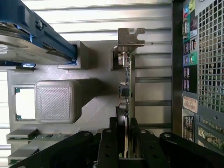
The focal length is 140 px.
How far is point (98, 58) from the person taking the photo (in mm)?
228

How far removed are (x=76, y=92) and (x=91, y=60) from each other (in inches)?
5.63

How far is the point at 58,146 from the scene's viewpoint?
0.09 meters

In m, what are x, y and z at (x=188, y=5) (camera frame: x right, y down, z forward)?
(0.106, -0.110, 0.188)

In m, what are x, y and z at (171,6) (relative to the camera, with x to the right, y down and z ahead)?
(0.090, -0.120, 0.206)

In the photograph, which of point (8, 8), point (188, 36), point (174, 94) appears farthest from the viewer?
point (174, 94)

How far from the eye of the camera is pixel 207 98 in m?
0.15

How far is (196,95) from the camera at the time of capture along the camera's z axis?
0.17 meters

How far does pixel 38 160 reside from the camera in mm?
73

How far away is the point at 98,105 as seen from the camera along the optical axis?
0.23m

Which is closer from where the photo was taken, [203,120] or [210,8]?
[210,8]

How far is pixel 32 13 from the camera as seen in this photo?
92mm

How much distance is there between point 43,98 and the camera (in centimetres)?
8.8

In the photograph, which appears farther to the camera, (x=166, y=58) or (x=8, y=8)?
(x=166, y=58)

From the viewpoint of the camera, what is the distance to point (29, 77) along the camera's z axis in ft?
0.77

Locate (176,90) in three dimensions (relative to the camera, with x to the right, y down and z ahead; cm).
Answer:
(10.0, 0.8, 21.2)

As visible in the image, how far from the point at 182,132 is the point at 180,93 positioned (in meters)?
0.06

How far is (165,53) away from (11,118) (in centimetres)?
28.8

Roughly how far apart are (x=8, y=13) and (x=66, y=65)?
11.8 centimetres

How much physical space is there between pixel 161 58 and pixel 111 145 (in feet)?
0.60

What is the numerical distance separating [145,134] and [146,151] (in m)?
0.03

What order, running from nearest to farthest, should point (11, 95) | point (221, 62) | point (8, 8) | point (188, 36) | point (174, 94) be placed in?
point (8, 8)
point (221, 62)
point (188, 36)
point (174, 94)
point (11, 95)

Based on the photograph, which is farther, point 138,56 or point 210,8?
point 138,56
